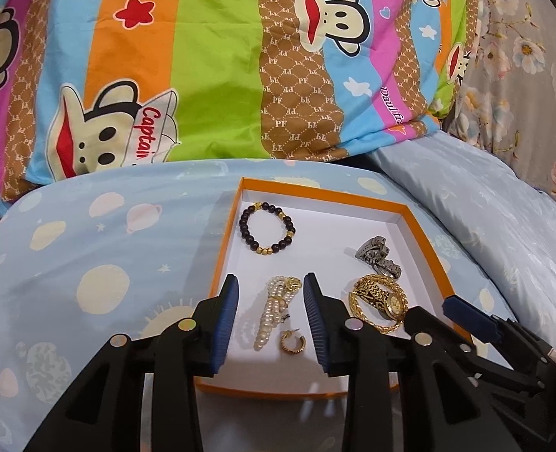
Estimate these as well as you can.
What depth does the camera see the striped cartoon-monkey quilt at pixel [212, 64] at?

28.6 cm

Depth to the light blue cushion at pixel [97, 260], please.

16.3 cm

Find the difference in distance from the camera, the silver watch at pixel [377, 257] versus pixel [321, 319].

12.9 cm

